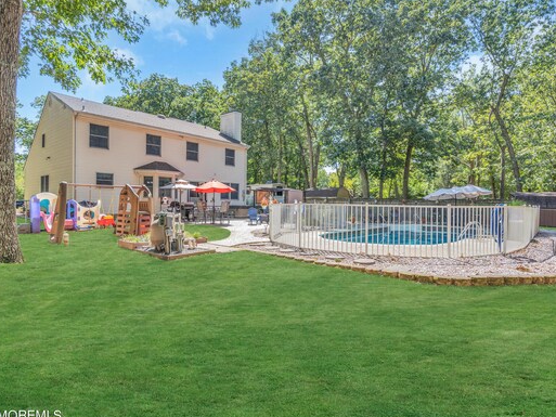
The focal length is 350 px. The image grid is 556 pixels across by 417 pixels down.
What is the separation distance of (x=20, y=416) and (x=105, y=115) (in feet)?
61.4

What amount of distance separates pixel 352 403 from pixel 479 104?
2645 cm

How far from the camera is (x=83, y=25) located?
10501mm

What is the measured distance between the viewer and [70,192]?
56.7 feet

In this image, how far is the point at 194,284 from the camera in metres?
5.65

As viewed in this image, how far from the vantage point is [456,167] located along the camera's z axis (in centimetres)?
3363

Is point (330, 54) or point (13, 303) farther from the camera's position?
point (330, 54)

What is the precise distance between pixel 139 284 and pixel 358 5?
73.5 ft

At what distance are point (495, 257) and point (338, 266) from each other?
3829 mm

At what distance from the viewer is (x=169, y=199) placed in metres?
18.5

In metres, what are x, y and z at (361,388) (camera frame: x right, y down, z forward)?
(0.57, 1.22, 2.34)

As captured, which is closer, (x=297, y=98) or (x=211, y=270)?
(x=211, y=270)

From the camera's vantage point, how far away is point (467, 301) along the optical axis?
460cm

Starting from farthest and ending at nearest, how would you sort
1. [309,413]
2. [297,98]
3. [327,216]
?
[297,98], [327,216], [309,413]

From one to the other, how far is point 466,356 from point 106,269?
20.1 ft

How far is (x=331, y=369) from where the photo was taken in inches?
103

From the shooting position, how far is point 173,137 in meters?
21.2

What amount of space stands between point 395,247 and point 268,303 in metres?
4.43

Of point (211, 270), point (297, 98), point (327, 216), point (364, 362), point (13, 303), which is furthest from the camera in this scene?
point (297, 98)

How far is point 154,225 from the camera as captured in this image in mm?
8165

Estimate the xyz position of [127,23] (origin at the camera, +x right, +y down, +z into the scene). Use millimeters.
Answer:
(-4489, -5562, 10665)

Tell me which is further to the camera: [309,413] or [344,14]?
[344,14]

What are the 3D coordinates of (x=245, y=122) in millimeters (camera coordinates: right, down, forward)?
(-2816, -7596, 30917)
